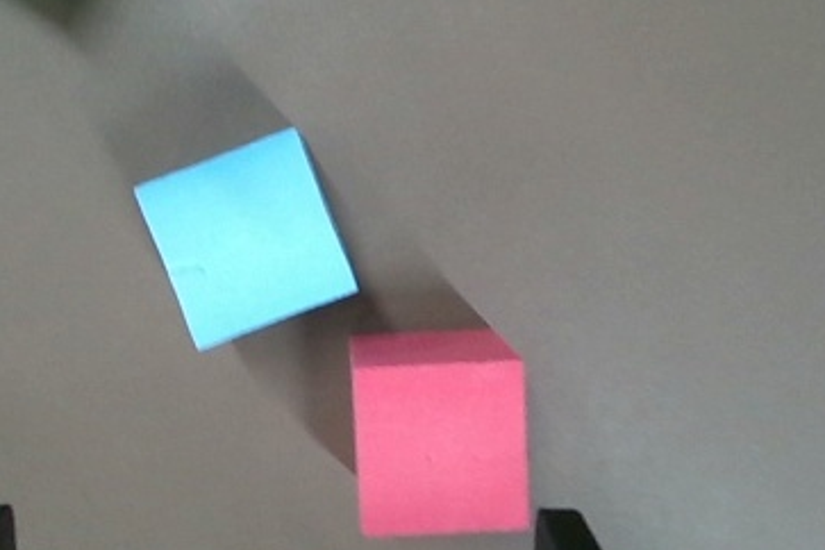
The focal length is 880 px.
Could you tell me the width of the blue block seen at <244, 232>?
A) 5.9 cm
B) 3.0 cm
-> A
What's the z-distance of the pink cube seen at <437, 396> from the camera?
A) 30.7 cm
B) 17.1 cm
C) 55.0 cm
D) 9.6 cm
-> A
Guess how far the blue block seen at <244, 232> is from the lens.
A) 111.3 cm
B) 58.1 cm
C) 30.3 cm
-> C
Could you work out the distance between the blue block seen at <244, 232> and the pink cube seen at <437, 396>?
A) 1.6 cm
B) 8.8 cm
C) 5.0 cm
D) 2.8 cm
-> B
